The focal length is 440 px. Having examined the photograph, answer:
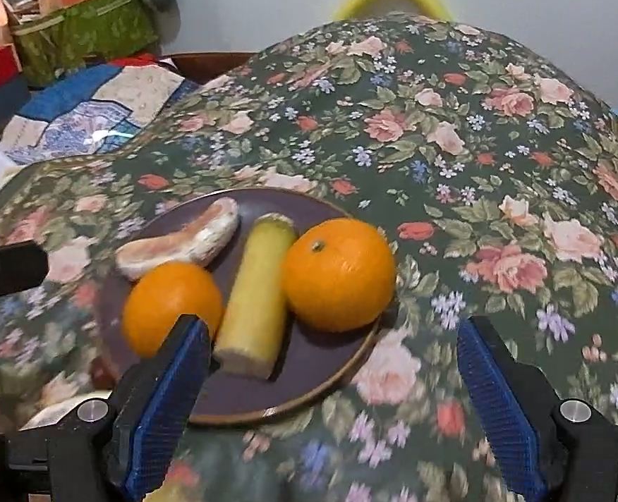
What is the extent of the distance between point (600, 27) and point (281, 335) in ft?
4.654

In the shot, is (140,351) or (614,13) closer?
(140,351)

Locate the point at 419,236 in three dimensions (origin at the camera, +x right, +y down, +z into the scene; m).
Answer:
(0.084, -0.010, 0.325)

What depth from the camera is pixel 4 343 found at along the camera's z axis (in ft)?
0.862

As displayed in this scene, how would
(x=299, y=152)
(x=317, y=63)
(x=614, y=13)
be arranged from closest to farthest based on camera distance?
(x=299, y=152) < (x=317, y=63) < (x=614, y=13)

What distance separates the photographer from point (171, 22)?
157.2cm

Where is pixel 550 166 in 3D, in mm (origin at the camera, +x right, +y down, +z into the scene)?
(243, -82, 386)

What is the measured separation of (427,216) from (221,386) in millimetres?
209

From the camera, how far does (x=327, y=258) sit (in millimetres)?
234

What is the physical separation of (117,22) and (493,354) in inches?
68.30

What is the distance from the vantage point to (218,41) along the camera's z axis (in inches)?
62.21

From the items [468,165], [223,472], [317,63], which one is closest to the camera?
[223,472]

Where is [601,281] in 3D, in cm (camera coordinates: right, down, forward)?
(21.8, 2.7, 27.5)

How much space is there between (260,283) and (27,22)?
1677 millimetres

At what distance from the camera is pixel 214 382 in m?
0.245

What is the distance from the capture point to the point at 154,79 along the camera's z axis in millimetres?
952

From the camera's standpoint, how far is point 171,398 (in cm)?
8.8

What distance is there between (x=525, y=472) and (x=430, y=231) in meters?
0.275

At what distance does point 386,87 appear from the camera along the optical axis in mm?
495

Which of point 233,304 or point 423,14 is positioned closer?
point 233,304

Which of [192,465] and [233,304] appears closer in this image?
[192,465]

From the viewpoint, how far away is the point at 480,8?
115.1 centimetres

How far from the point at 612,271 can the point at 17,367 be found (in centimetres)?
44.8
